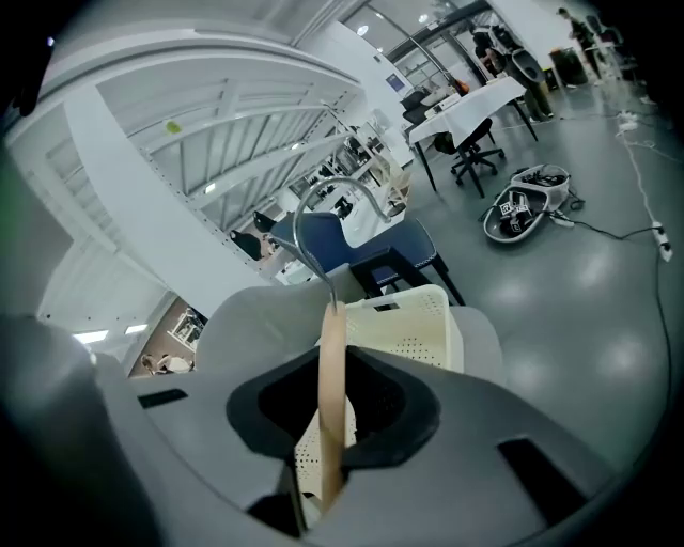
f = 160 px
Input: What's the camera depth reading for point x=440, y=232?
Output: 118.3 cm
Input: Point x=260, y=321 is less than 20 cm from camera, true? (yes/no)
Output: No
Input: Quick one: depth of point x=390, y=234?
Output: 77.2 cm
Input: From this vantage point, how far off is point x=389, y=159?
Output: 382.3 cm
